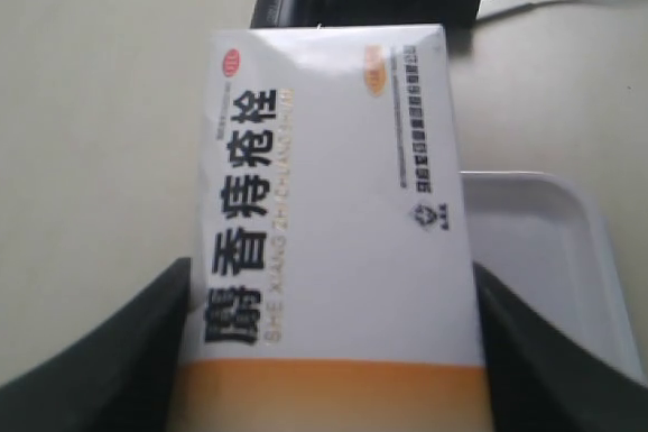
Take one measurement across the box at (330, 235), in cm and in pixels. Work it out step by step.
Real span ≈ 4.5 cm
Edges: (202, 235), (466, 236)
Span in pixels = √((466 - 202)² + (236 - 235)²) = 264 px
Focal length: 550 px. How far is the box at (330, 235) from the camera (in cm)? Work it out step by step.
Depth = focal length · real span / span in pixels = 550 · 4.5 / 264 = 9.4 cm
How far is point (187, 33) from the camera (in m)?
0.410
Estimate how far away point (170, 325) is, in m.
0.092
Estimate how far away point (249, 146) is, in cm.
10.0
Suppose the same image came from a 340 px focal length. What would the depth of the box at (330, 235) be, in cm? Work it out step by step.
Depth = focal length · real span / span in pixels = 340 · 4.5 / 264 = 5.8 cm
